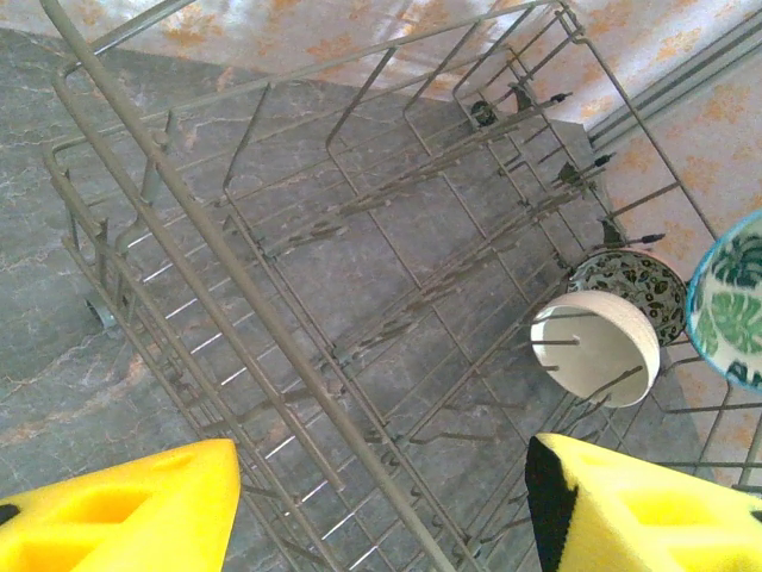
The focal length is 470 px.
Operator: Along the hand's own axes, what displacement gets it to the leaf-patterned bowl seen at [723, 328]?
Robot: Right by 21.4 cm, down by 7.8 cm and forward by 18.4 cm
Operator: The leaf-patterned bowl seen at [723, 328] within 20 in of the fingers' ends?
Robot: Yes
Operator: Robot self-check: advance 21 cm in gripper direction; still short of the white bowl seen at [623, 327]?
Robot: Yes
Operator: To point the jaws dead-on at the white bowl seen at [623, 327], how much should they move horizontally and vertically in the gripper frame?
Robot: Right by 19.9 cm and down by 12.5 cm
